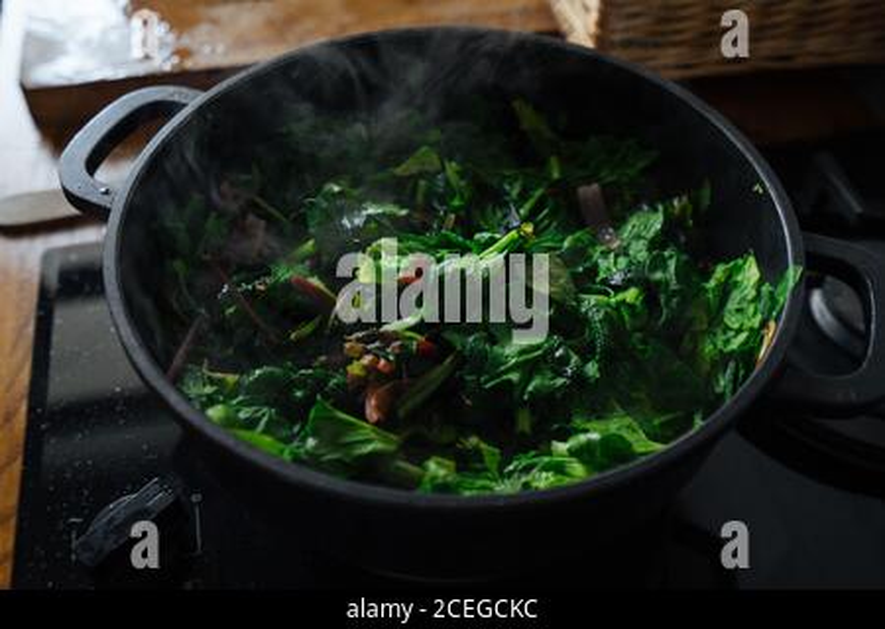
measured distance the pot handle at (109, 140) to the pot rim at (439, 498): 25.2 centimeters
Euclidean pixel (882, 392)–pixel (754, 453): 11.7 centimeters
camera-to-pot handle at (109, 140) distance: 64.5 centimeters
measured distance pixel (502, 122) to pixel (81, 179): 22.8 centimeters
